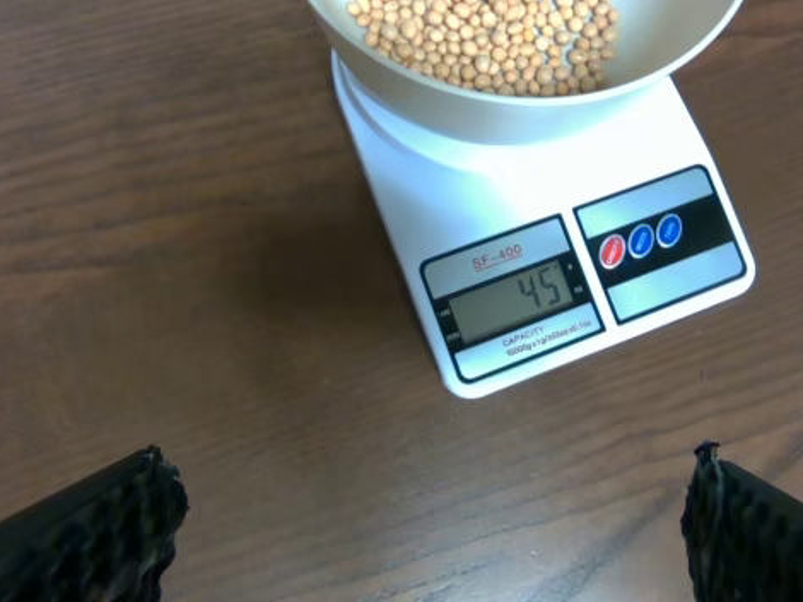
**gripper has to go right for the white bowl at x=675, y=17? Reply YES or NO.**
YES.

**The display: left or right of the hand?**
Right.

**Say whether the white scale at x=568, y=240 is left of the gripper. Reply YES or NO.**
NO.

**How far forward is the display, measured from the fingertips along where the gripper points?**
Approx. 5.7 inches.

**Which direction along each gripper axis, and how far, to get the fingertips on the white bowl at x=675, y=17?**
3.6 inches right, 2.9 inches up, 6.7 inches forward.

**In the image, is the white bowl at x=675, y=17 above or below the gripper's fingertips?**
Above.

